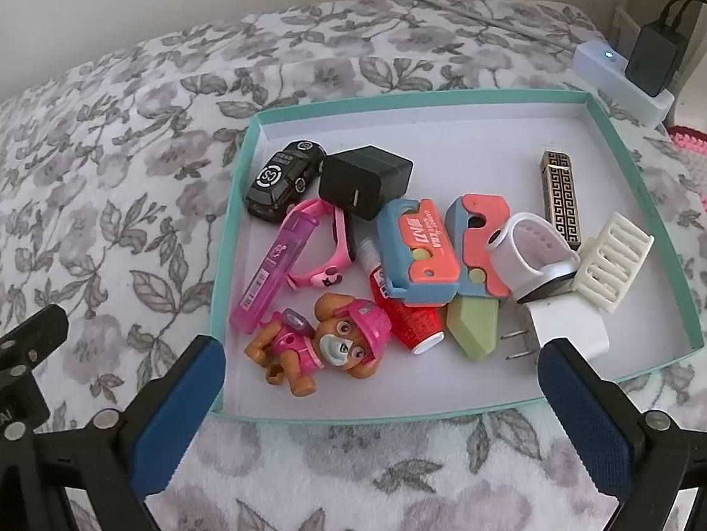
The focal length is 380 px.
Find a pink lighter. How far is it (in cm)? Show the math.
Position in the image: (298, 228)
Endpoints: (239, 329), (306, 213)
Apparent size = sqrt((306 - 239)^2 + (329 - 213)^2) = 134 px
Actual size ≈ 8.0 cm
Depth = focal length * actual size / apparent size = 380 * 8.0 / 134 = 22.7 cm
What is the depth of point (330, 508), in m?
0.162
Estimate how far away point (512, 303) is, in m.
0.215
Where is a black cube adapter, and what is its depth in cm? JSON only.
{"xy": [660, 48], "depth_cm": 24.1}
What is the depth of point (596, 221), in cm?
24.3
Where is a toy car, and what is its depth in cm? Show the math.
Position in the image: (291, 170)
Endpoints: (263, 165), (303, 192)
Apparent size = sqrt((303 - 263)^2 + (192 - 165)^2) = 48 px
Actual size ≈ 3.4 cm
Depth = focal length * actual size / apparent size = 380 * 3.4 / 48 = 26.9 cm
